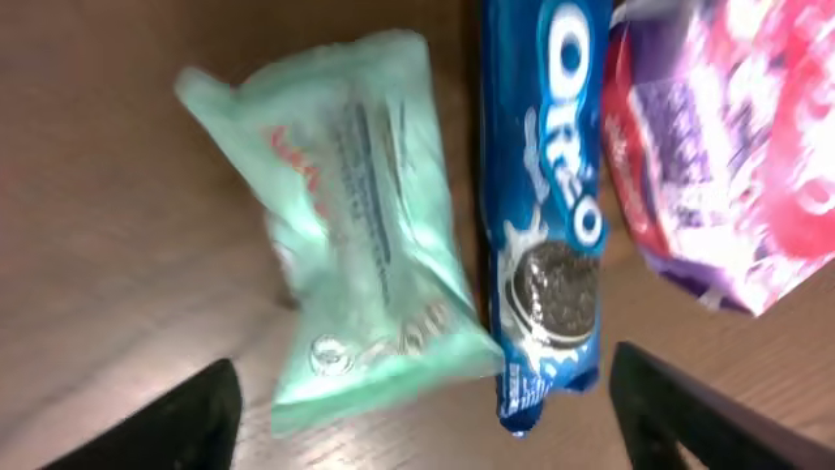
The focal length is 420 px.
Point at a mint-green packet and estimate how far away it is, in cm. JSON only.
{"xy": [352, 235], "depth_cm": 13.1}
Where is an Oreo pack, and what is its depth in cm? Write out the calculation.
Pixel: (548, 196)
Edges: (481, 217), (604, 219)
Size in pixels = sqrt((604 - 481)^2 + (219 - 217)^2) = 123 px
Real size: about 4.6 cm
Distance = focal length * real size / size in pixels = 420 * 4.6 / 123 = 15.7 cm
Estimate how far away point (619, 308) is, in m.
0.210
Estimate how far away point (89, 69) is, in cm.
12.9
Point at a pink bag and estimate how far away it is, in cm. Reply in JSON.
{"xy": [732, 144], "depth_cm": 14.1}
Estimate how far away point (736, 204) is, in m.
0.148
